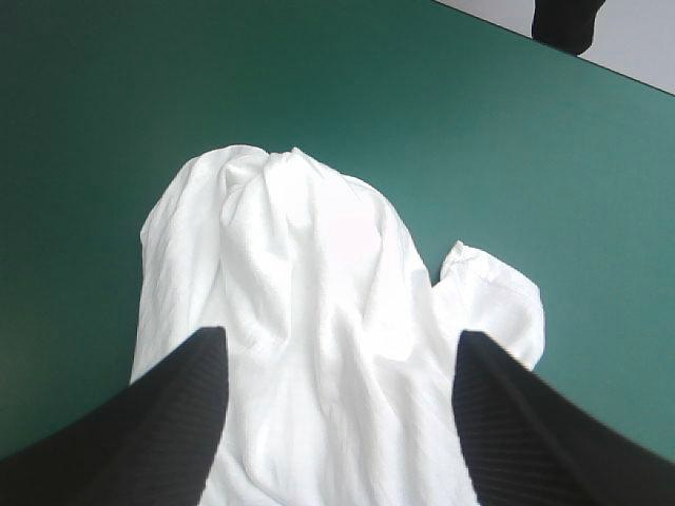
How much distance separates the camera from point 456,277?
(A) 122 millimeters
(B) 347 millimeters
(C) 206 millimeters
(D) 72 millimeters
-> (B) 347 millimeters
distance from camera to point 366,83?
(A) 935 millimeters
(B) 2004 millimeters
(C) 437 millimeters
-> (C) 437 millimeters
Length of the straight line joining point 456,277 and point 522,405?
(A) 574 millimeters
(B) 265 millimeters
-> (B) 265 millimeters
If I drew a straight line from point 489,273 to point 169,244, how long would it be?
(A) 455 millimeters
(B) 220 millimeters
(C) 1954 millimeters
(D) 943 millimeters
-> (B) 220 millimeters
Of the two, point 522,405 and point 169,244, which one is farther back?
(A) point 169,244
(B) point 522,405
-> (A) point 169,244
